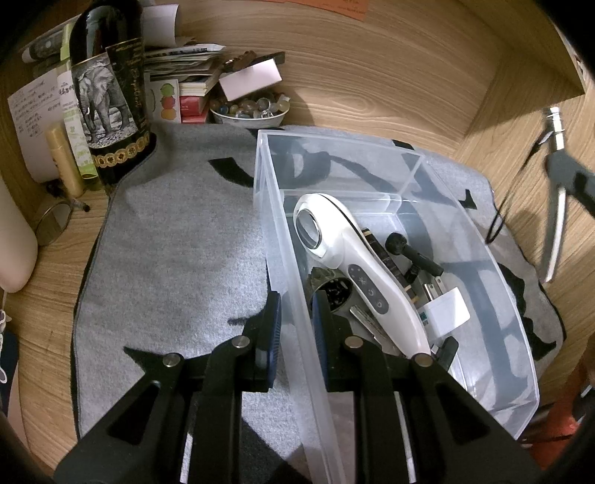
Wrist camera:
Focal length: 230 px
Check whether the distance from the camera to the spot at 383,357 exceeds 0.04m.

yes

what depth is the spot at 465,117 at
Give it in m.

0.339m

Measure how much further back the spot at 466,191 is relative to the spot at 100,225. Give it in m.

0.162m

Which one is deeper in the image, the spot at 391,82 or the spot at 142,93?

the spot at 391,82

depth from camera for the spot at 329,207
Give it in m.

0.159m

